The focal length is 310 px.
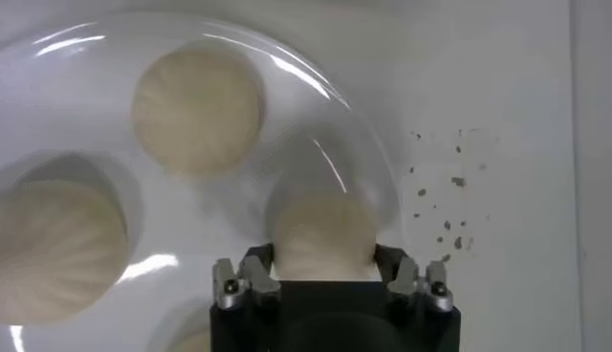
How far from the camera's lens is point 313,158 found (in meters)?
0.25

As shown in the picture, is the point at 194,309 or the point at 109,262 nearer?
the point at 109,262

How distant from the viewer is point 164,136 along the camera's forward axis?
0.21 metres

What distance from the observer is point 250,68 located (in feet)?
0.73

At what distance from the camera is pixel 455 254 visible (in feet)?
0.94

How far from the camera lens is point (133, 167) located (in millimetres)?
213

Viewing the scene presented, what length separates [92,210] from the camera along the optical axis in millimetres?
181

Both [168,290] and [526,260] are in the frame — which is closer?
[168,290]

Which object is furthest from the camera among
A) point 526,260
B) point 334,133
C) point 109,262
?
point 526,260

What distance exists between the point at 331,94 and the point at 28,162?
0.666ft

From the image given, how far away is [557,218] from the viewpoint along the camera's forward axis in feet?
1.05

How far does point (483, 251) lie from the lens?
295 millimetres

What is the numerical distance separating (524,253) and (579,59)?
215 mm

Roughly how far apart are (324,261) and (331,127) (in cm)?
10.2

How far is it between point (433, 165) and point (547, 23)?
0.674 feet

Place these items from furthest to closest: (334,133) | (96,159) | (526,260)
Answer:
(526,260) → (334,133) → (96,159)

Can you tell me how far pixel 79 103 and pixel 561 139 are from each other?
429mm

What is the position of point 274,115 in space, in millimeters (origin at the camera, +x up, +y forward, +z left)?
(47, 236, 26)

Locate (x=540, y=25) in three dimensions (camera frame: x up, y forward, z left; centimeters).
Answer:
(15.7, 32.0, -23.9)

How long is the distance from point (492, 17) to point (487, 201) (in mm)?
180

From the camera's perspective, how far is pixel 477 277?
0.29 m

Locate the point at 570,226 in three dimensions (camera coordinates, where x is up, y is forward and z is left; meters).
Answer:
(-0.051, 0.324, -0.272)

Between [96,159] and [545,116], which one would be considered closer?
[96,159]
